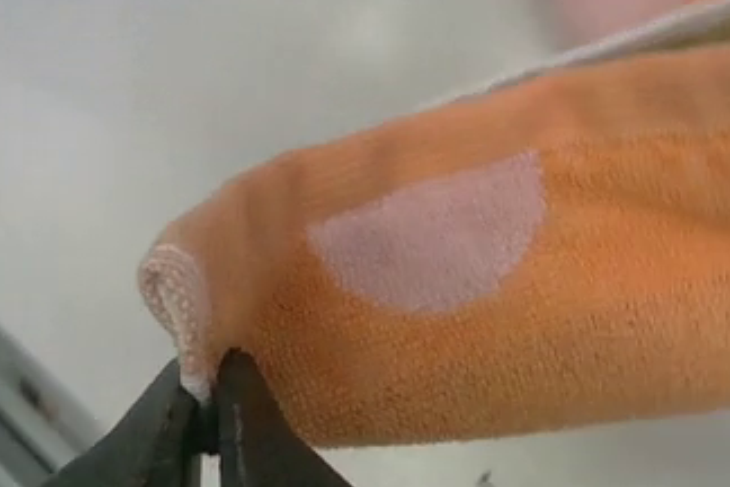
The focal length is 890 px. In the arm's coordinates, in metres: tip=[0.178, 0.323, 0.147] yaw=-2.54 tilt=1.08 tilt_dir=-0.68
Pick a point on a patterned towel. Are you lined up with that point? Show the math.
Patterned towel: pixel (600, 280)
Where the gripper would land, going straight down: (434, 378)
Offset right in the picture: about 0.057 m
Offset up in the picture: about 0.017 m
Picture right, in the arm's axes = (cos(yaw), sin(yaw)) = (cos(-2.54), sin(-2.54)) = (-0.824, -0.566)
Picture up, in the arm's axes = (-sin(yaw), cos(yaw)) = (0.566, -0.824)
Move = offset right * picture right + offset up * picture up = 0.057 * (-0.824, -0.566) + 0.017 * (0.566, -0.824) = (-0.037, -0.046) m
New position = tip + move = (0.178, 0.323) + (-0.037, -0.046) = (0.141, 0.277) m
Length of the move = sqrt((-0.037)^2 + (-0.046)^2) = 0.059 m
Lined up (within 0.02 m)? 0.059 >= 0.02, so no
